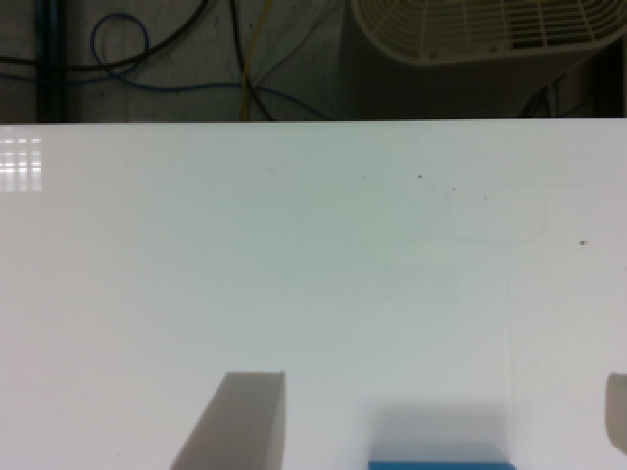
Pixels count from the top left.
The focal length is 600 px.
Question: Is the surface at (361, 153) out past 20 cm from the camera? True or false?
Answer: true

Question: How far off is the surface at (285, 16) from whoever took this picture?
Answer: 49.2 in

